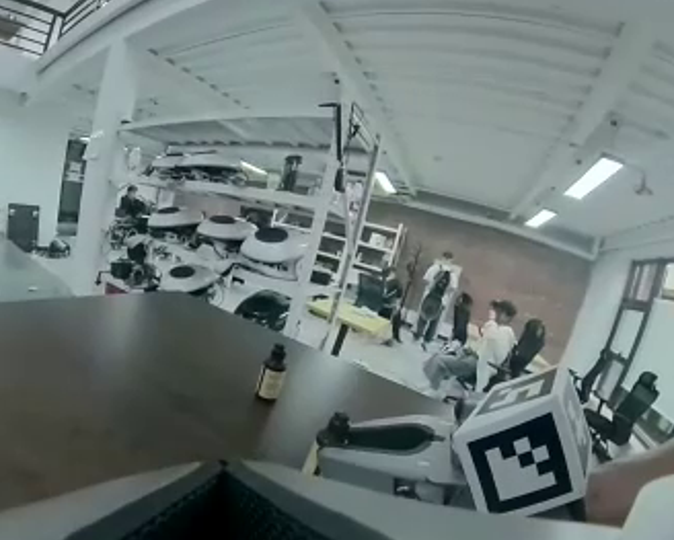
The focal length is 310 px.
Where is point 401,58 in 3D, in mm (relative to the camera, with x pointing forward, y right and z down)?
(2466, 616, -1705)

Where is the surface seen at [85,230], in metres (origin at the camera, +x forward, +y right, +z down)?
(2.055, -2.060, -0.412)

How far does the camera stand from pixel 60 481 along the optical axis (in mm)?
133

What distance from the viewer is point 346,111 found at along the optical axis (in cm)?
136.2

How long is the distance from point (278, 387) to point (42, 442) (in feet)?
0.92

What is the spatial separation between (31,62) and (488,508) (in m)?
5.51

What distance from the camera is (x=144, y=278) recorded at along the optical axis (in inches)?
78.95

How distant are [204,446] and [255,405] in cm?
11.2

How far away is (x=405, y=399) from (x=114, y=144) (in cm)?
270.4

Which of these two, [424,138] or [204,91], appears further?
[424,138]

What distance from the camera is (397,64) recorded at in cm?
257.7

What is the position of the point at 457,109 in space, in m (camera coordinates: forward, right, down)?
(3.116, 1.250, -1.570)

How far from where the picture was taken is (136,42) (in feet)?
6.52

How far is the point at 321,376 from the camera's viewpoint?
0.52 m

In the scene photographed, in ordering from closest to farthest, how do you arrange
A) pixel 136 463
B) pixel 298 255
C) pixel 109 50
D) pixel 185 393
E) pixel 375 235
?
pixel 136 463 → pixel 185 393 → pixel 298 255 → pixel 109 50 → pixel 375 235

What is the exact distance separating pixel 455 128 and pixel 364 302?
2517 millimetres

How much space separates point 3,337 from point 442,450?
0.52m

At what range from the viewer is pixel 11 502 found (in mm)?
93

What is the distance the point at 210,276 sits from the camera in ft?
6.56

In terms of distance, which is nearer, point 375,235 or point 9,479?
point 9,479

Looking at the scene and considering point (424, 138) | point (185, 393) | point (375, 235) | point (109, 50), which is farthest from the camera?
point (375, 235)

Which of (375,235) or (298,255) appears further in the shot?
(375,235)

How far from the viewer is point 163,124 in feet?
5.91
